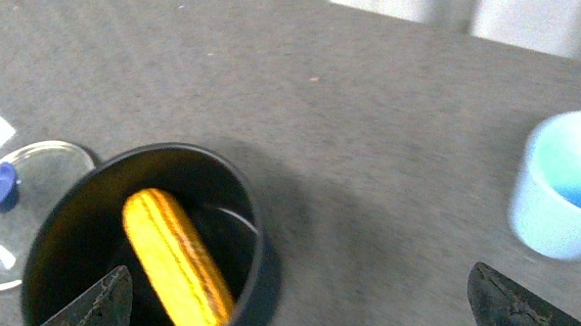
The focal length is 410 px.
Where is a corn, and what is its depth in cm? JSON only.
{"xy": [184, 276], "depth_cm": 28.6}
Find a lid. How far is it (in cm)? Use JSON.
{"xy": [6, 199], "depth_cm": 36.7}
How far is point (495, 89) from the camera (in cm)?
37.9
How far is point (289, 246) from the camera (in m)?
0.333
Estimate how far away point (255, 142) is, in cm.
40.3
